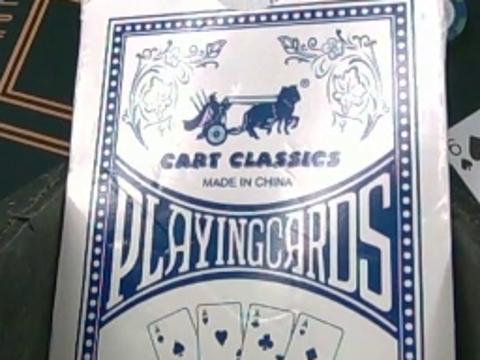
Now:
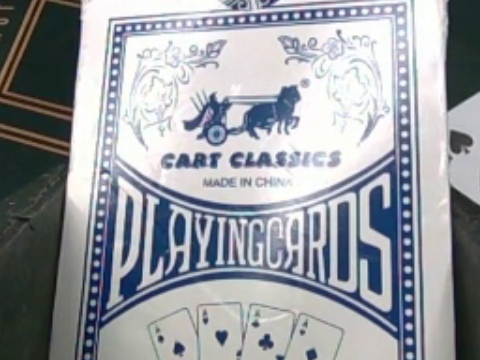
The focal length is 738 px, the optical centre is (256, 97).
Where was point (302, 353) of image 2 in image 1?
moved
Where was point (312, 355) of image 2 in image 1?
moved
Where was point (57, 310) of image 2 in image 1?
on the gripper
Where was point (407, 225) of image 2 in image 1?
moved
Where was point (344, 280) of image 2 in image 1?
moved
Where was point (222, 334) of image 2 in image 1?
moved
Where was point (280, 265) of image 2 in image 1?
moved
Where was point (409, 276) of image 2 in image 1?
moved
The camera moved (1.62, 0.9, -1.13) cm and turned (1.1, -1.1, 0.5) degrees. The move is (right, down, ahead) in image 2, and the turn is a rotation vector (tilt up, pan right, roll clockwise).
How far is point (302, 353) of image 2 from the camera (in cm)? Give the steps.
Match in image 1: it moved, so can't triangulate
Depth by eye ~ 10.8 cm
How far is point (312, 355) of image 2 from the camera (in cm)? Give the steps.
Match in image 1: it moved, so can't triangulate
Depth by eye ~ 10.8 cm
